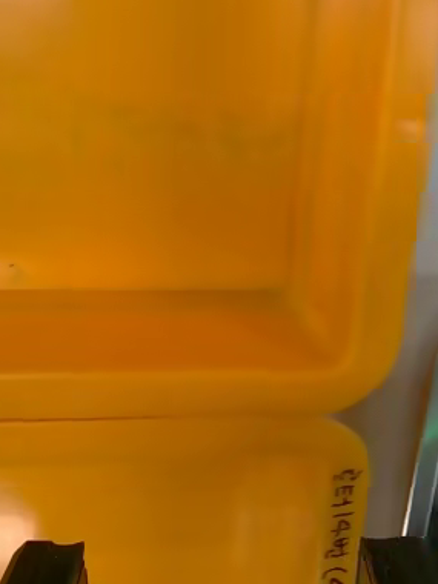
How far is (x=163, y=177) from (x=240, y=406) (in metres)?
0.092

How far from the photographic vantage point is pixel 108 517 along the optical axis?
0.889ft

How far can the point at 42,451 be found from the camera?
0.185 metres

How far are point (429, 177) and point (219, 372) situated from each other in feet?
0.421

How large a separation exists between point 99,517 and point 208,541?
5.2 cm

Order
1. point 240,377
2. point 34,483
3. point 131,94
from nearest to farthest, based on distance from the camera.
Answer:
point 240,377, point 131,94, point 34,483

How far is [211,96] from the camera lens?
8.70 inches

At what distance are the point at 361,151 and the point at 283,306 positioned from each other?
79mm

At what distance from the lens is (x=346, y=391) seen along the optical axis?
192 millimetres

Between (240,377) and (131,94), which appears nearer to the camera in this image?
(240,377)

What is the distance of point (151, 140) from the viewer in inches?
8.79

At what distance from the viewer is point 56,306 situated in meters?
0.227

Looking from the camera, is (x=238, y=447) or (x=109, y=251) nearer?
(x=238, y=447)

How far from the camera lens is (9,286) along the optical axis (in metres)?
0.234

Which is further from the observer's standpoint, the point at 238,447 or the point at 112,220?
the point at 112,220

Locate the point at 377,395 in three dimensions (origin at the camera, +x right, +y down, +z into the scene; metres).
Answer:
(0.072, 0.047, 0.275)

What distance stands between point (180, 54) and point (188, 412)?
0.126 meters

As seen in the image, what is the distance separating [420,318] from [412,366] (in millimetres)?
23

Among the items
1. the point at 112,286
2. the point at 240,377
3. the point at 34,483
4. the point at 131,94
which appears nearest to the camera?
the point at 240,377

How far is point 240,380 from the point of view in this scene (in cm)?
18.8

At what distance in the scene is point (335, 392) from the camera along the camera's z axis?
192 millimetres

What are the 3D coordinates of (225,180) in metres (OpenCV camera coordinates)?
(0.002, -0.043, 0.232)

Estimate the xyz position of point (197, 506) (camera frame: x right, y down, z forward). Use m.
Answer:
(-0.010, 0.097, 0.276)
